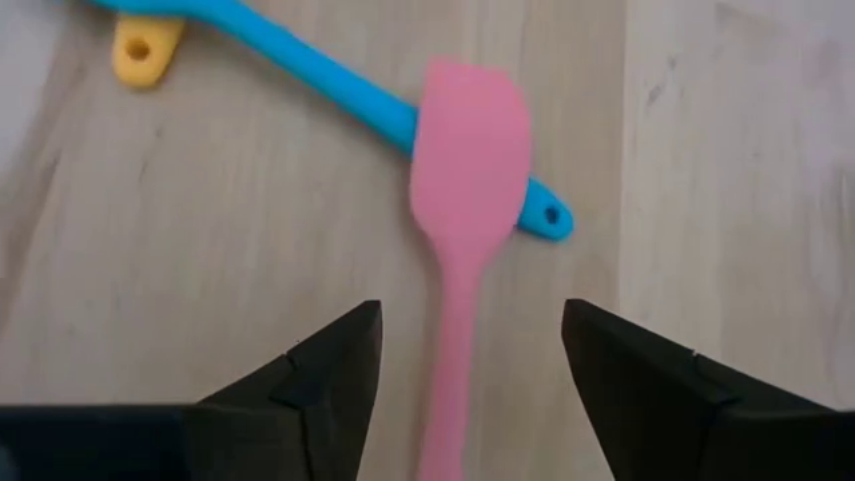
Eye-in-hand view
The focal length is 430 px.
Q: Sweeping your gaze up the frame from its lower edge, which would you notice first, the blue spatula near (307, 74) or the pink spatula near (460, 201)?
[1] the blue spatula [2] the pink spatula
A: 2
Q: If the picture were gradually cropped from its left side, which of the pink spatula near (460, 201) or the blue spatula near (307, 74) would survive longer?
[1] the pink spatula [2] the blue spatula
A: 1
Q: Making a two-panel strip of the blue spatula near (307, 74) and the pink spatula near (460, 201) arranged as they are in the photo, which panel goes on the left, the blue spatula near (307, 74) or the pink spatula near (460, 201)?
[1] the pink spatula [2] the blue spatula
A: 2
